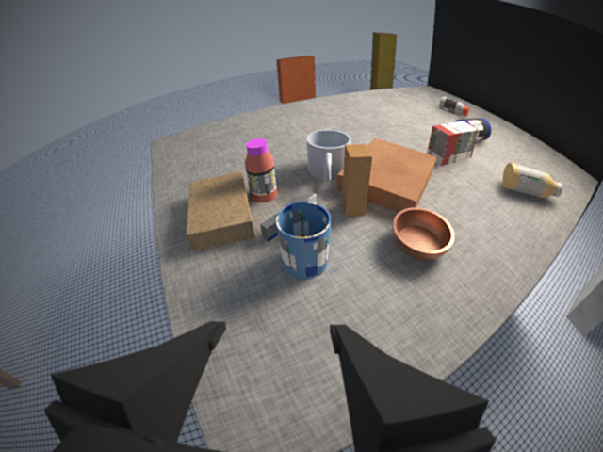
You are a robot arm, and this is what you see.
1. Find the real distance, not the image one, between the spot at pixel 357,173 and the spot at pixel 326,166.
76 mm
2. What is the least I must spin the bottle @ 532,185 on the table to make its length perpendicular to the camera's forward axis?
17°
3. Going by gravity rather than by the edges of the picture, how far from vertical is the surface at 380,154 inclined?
90°
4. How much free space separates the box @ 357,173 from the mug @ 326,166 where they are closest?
28 mm
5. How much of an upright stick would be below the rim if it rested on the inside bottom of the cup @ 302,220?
68 mm
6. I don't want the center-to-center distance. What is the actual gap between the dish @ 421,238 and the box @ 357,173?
47 mm
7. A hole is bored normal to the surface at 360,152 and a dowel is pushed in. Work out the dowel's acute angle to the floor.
89°
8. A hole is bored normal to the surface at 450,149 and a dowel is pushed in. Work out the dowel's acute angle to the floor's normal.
90°
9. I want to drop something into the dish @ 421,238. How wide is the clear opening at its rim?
78 mm
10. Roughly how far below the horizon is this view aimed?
43°
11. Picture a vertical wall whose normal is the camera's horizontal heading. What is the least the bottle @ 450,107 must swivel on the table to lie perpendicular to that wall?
41°
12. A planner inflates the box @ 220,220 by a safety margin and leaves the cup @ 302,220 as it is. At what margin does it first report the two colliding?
51 mm
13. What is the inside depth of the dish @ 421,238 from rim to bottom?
24 mm
